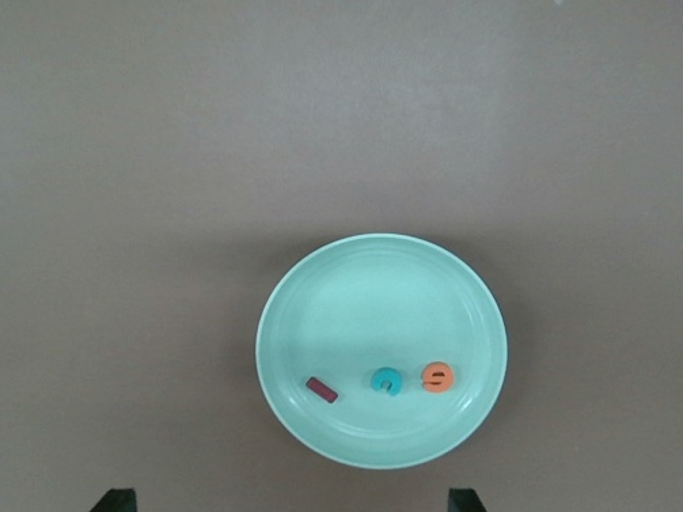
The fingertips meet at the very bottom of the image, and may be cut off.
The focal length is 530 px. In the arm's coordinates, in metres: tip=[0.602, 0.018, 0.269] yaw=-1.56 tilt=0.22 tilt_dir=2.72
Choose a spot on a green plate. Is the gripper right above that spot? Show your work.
Green plate: at (372, 302)
Where the gripper would land: (344, 282)
Error right in the picture ≈ 0.022 m
Error up in the picture ≈ -0.016 m
Picture right, in the arm's axes = (cos(yaw), sin(yaw)) = (cos(-1.56), sin(-1.56)) = (0.011, -1.000)
Picture up, in the arm's axes = (-sin(yaw), cos(yaw)) = (1.000, 0.011)
Move = error right × picture right + error up × picture up = 0.022 × (0.011, -1.000) + (-0.016) × (1.000, 0.011) = (-0.016, -0.022) m
New position = tip + move = (0.602, 0.018) + (-0.016, -0.022) = (0.586, -0.004) m
Distance to move = √((-0.016)² + (-0.022)²) = 0.027 m
Lined up (within 0.02 m)? 0.027 ≥ 0.02, so no
